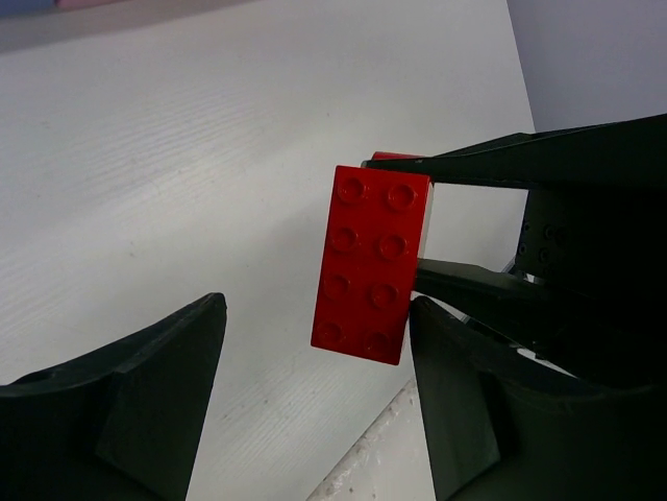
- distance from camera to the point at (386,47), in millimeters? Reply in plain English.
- Depth: 408 millimeters.
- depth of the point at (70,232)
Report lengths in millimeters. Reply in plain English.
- 239 millimeters, roughly.
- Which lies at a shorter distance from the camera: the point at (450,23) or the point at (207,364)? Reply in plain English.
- Should be the point at (207,364).
